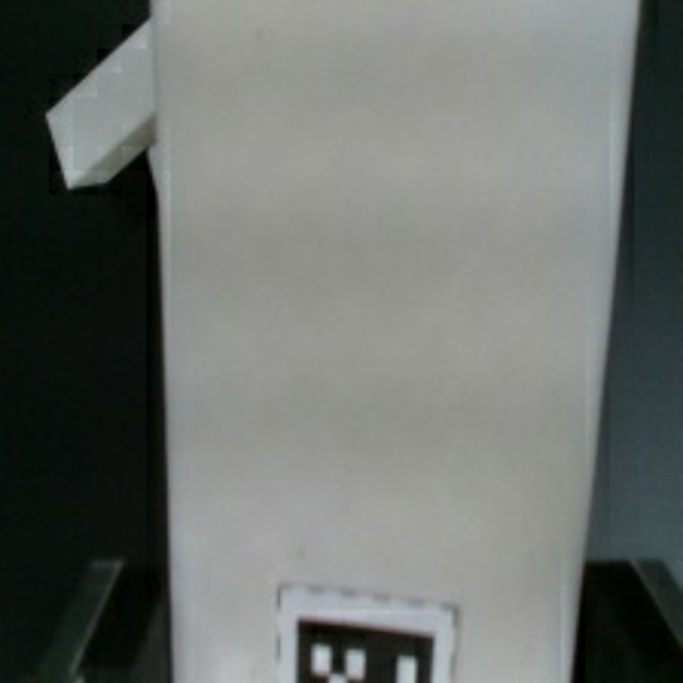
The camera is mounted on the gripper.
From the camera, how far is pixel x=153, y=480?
The depth at pixel x=153, y=480 is 26.5 cm.
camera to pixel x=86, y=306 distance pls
The range from the camera to pixel x=86, y=306 is 25.5 cm.
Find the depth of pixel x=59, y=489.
Pixel x=59, y=489 appears at a camera distance of 27.1 cm.
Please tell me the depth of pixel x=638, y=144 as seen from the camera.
From the lens, pixel x=638, y=144 is about 21.4 cm away.
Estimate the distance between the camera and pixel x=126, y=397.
Looking through the camera, pixel x=126, y=397 is about 25.9 cm away.
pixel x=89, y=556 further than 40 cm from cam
No
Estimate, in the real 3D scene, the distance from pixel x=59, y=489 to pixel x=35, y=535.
The Euclidean distance from pixel x=59, y=489 to pixel x=35, y=535 measures 2.4 cm.
